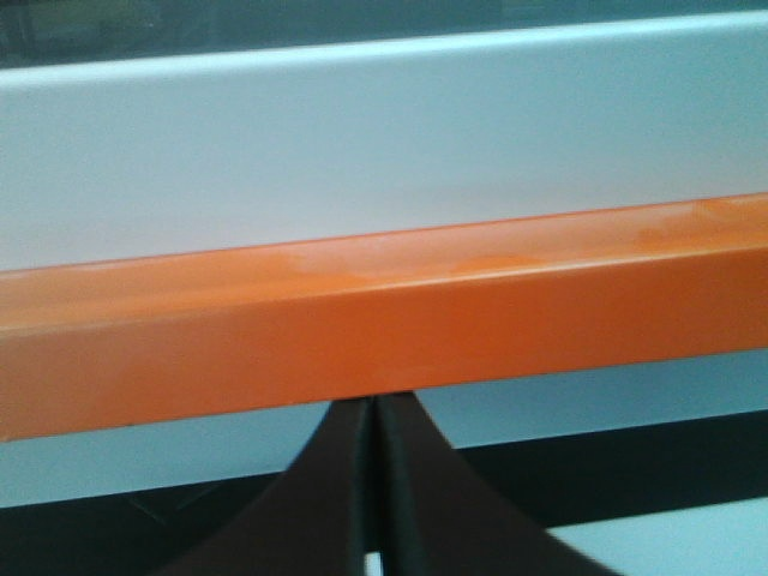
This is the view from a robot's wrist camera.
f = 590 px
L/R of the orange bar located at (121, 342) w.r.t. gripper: left
